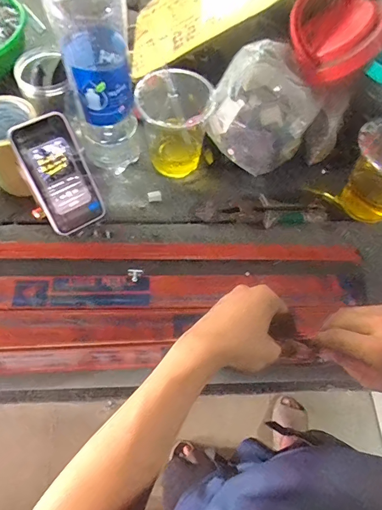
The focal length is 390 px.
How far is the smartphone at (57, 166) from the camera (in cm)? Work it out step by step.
Edge pixels: (31, 119), (80, 230)
Physical span across the line of sight ≈ 17.4 cm
Apparent span = √((80 − 31)² + (230 − 119)²) = 121 px
Depth = focal length × physical span ÷ apparent span = 390 × 17.4 ÷ 121 = 56.1 cm
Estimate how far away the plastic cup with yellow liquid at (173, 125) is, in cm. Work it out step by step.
Edge pixels: (172, 68), (172, 178)
Physical span across the line of sight ≈ 17.0 cm
Apparent span = 178 − 68 = 110 px
Depth = focal length × physical span ÷ apparent span = 390 × 17.0 ÷ 110 = 60.3 cm
